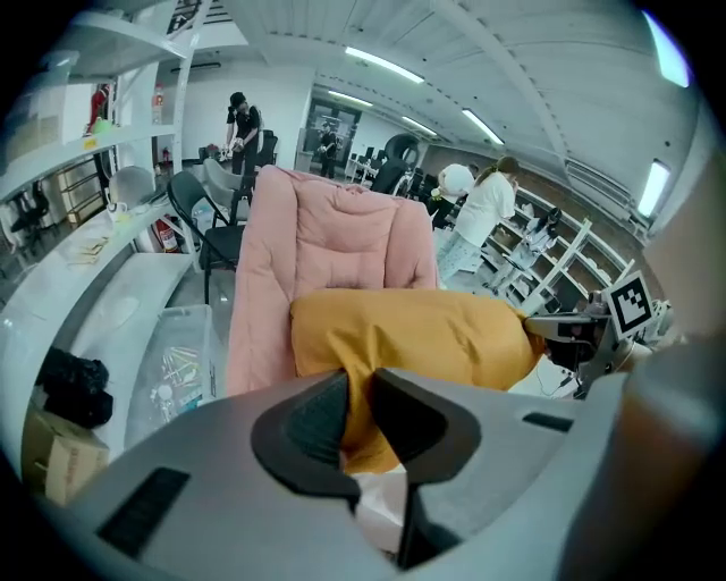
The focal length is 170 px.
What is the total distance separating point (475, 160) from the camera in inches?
150.29

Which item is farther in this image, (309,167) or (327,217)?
(309,167)

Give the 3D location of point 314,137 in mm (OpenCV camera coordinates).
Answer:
(-1261, -4018, 3687)

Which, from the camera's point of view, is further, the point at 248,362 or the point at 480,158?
the point at 480,158

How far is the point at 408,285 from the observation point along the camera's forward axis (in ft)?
2.056

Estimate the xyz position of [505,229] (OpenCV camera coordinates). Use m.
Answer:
(3.212, -1.250, 3.043)

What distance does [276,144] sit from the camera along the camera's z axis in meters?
3.071

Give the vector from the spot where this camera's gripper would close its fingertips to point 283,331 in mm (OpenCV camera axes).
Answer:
(-197, 58, 273)

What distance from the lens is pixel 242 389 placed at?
251mm

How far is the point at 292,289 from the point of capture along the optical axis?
1.707ft

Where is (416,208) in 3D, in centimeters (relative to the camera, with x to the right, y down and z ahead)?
(22.5, -31.4, 63.8)

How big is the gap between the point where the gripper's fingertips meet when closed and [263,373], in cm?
29.3

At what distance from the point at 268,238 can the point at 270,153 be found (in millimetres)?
4293

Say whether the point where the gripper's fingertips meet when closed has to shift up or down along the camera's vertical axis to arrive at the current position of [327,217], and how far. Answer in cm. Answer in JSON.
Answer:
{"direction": "up", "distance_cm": 27.7}

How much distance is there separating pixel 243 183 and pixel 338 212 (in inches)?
49.81

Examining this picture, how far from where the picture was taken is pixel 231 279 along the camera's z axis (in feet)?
4.015

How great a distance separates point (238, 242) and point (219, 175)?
63.6 centimetres

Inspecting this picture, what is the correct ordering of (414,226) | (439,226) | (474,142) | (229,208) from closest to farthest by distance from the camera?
1. (414,226)
2. (229,208)
3. (439,226)
4. (474,142)

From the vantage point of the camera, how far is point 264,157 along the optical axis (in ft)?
9.879

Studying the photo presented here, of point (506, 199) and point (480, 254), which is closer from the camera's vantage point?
point (506, 199)

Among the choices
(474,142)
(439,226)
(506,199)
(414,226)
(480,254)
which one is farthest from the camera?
(474,142)

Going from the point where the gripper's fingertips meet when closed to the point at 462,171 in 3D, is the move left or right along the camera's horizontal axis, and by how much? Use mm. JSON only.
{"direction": "right", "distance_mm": 1583}

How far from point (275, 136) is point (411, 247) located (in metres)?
4.417

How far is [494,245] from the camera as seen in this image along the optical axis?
3.414 m

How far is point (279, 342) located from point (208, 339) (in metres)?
0.540

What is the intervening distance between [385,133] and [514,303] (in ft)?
17.912

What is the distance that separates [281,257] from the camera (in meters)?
0.459
